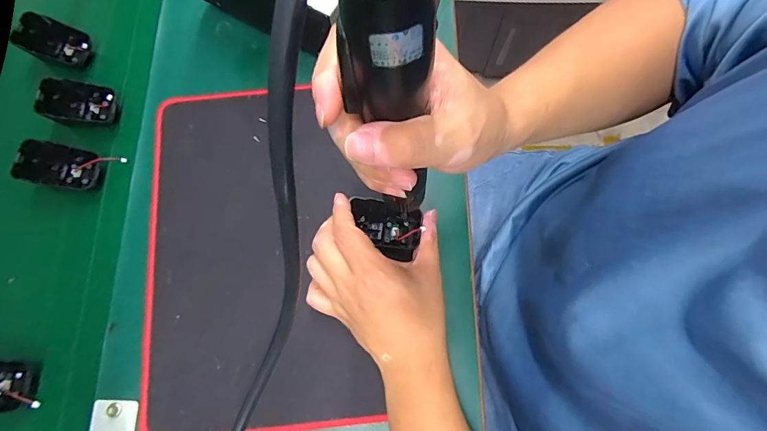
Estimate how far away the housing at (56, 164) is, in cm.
41.3
